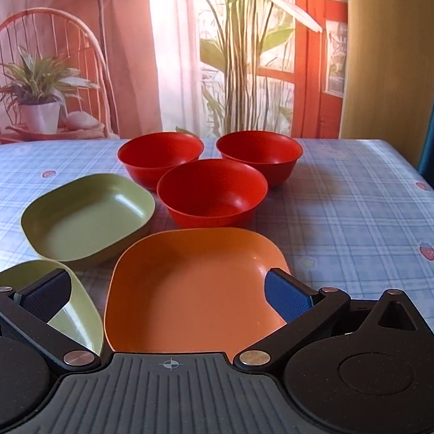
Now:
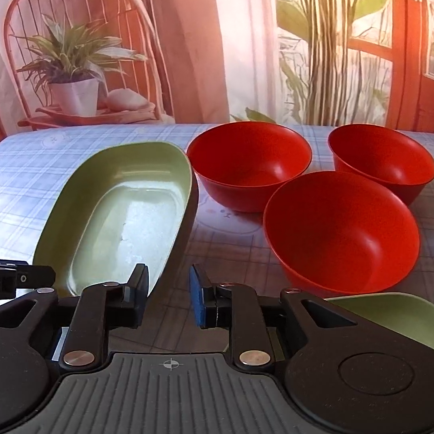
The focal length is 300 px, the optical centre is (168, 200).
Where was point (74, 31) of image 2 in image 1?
[43, 62]
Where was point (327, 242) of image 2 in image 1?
[210, 204]
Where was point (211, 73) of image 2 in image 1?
[149, 99]
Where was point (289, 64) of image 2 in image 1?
[209, 91]
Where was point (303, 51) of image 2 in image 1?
[220, 80]
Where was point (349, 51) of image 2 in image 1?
[257, 78]
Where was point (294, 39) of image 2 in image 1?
[213, 71]
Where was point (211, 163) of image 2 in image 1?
[136, 159]
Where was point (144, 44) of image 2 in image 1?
[97, 75]
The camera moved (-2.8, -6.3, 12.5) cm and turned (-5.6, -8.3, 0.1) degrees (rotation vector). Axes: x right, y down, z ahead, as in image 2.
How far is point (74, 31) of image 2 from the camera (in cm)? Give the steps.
Match in image 1: (43, 62)
Lens distortion: too large to triangulate
Depth by eye ≈ 50.3 cm
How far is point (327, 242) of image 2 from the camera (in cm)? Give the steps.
Match in image 1: (210, 204)
Lens distortion: too large to triangulate
Depth by eye ≈ 21.5 cm
